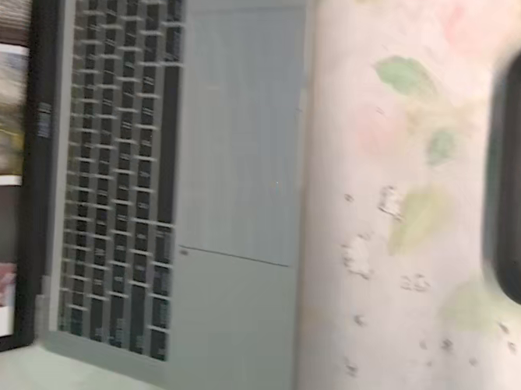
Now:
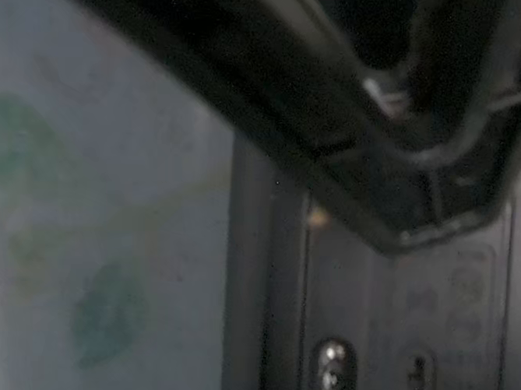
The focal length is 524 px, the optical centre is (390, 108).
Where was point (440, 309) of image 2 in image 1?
out of view
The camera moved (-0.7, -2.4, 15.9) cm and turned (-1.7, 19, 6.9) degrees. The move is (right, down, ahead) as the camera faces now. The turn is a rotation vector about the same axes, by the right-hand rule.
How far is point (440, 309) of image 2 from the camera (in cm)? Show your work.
In image 1: out of view, so can't triangulate
Estimated depth ≈ 7.2 cm
